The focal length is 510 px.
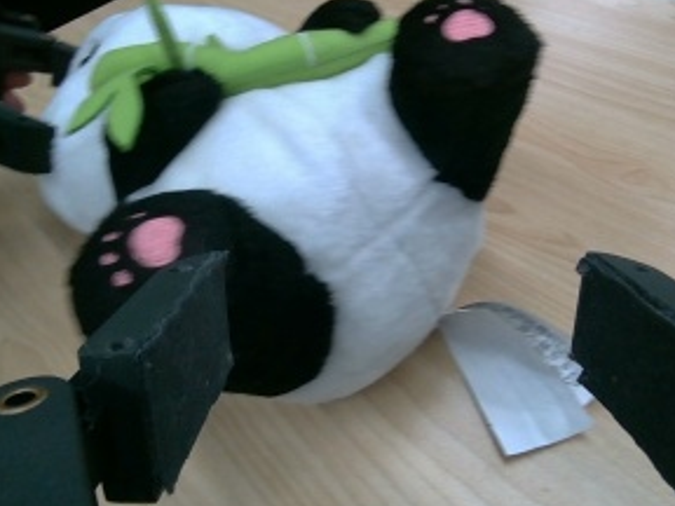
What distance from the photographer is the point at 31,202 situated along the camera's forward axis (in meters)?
0.333

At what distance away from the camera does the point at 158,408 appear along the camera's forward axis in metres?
0.070

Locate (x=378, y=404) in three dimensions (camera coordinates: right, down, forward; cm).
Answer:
(1.7, 6.2, 20.8)

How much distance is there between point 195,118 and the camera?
0.551 ft

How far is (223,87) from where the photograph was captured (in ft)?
0.563

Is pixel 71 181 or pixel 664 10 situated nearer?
pixel 71 181

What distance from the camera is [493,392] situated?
0.202m

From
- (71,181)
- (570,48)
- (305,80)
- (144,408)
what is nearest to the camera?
(144,408)

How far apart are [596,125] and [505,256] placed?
114mm

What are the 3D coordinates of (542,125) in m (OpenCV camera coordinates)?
(0.122, -0.076, 0.297)

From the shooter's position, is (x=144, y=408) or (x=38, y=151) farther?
(x=38, y=151)

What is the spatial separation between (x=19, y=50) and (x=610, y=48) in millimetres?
355

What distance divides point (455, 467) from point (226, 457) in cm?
9.0

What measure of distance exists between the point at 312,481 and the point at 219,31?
18.0cm

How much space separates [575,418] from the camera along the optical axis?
190mm

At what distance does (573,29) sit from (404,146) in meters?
0.274

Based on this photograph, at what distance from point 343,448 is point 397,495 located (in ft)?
0.089

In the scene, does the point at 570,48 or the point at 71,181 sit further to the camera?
the point at 570,48

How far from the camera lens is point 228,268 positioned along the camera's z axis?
12.8 cm

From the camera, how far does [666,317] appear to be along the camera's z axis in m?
0.073

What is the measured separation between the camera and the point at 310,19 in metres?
0.193

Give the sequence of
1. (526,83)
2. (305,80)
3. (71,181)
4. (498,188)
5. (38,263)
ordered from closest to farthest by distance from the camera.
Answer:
(526,83)
(305,80)
(71,181)
(498,188)
(38,263)

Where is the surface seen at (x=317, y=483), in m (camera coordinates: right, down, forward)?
(-0.007, 0.088, 0.193)
